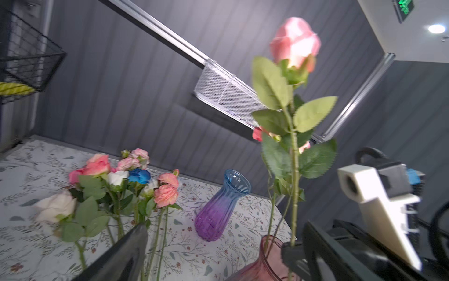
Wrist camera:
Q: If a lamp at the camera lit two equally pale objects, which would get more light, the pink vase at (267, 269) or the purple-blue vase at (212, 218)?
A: The pink vase
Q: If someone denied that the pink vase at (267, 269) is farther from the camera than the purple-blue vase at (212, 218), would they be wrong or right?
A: Right
